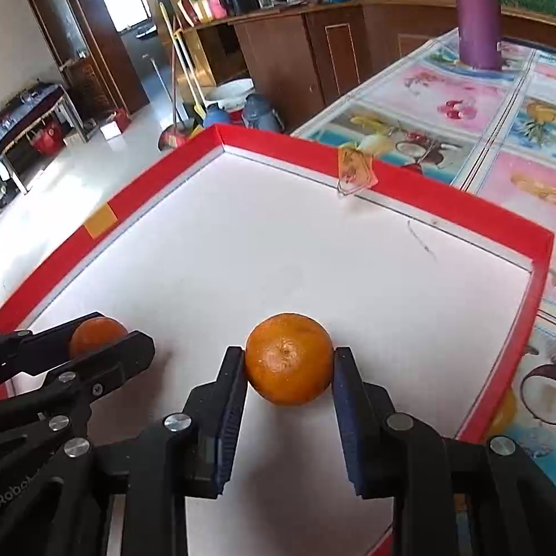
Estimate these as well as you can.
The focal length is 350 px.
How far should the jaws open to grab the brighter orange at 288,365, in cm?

3.0 centimetres.

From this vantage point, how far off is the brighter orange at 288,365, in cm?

11.0 centimetres.

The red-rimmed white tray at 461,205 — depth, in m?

0.165 metres.

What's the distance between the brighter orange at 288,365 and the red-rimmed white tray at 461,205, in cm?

12.5 centimetres.

